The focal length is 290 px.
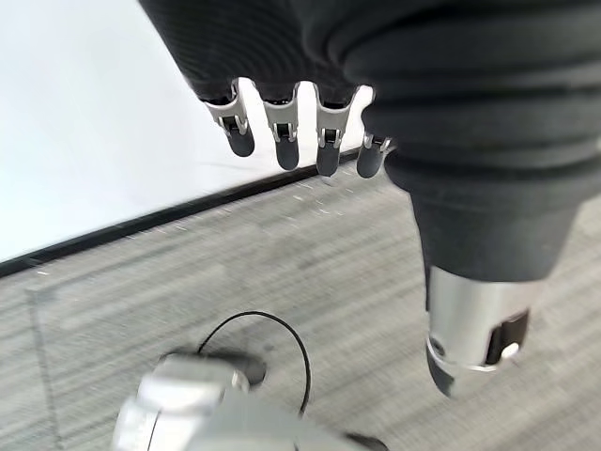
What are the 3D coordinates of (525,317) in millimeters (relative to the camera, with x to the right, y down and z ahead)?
(52, 18, 71)

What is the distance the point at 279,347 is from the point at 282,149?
0.427 m

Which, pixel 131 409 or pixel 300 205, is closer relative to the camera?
pixel 131 409

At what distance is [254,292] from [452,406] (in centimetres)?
40.8

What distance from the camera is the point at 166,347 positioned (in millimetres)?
522

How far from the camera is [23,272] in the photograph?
1.746 feet

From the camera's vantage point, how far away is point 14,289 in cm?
52.3

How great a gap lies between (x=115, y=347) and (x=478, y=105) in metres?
0.631

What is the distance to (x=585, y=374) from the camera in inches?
21.68

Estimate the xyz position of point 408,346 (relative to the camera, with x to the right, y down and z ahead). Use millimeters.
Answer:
(188, 193, 543)

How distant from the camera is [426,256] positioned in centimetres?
7.0

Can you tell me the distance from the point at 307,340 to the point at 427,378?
0.226 meters

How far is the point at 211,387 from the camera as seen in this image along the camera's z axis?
0.913ft

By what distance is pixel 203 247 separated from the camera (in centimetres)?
57.0

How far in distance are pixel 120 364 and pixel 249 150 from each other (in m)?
0.512

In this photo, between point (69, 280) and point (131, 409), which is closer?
point (131, 409)

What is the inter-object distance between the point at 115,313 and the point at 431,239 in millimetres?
611

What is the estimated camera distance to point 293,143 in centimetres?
17.9

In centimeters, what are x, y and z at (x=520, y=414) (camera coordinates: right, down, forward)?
(38.2, 31.0, 52.4)

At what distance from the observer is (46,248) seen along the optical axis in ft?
1.748
